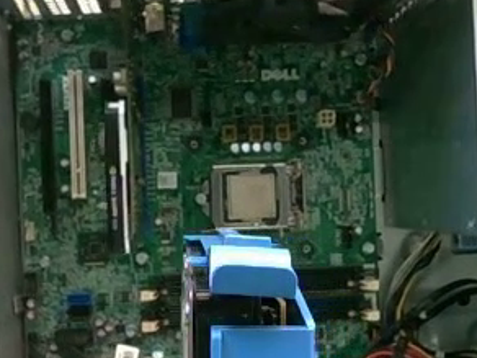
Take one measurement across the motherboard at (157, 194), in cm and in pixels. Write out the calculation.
Physical size ≈ 24.2 cm
Endpoints: (21, 198), (372, 188)
Apparent size = sqrt((372 - 21)^2 + (198 - 188)^2) = 351 px
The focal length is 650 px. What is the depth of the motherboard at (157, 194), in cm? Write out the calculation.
Distance from the camera = focal length * physical size / apparent size = 650 * 24.2 / 351 = 44.8 cm
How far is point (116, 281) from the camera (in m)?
0.442
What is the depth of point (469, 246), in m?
0.460
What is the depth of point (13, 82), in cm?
43.9
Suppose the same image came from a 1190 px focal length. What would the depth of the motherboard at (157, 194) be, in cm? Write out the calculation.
Distance from the camera = focal length * physical size / apparent size = 1190 * 24.2 / 351 = 82.0 cm
